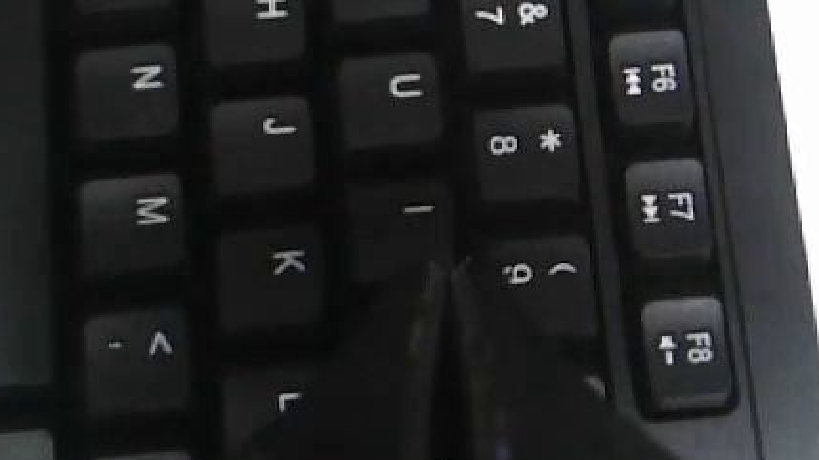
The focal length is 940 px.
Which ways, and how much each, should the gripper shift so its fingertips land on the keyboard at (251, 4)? 0.027 m left / 0.041 m up / 0.032 m forward
